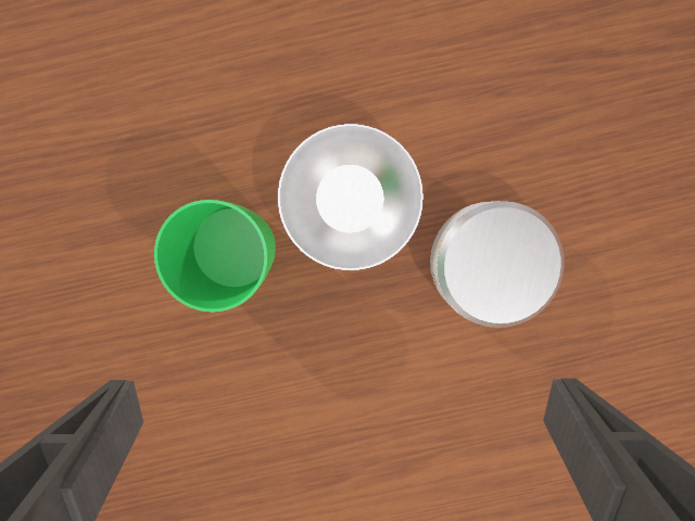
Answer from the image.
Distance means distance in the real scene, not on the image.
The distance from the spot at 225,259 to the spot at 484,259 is 17.9 cm.
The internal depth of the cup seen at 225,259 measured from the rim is 5.8 cm.
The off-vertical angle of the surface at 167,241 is 2°.
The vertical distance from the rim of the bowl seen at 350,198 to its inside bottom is 2.8 cm.
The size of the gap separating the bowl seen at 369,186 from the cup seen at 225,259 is 1.1 cm.
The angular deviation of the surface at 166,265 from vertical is 2°.
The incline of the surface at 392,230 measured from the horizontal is 43°.
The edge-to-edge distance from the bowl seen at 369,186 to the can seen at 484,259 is 2.0 cm.
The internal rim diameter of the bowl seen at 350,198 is 9.3 cm.
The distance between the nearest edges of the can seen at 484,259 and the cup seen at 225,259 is 10.9 cm.
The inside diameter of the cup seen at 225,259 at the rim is 6.3 cm.
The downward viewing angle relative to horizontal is 84°.
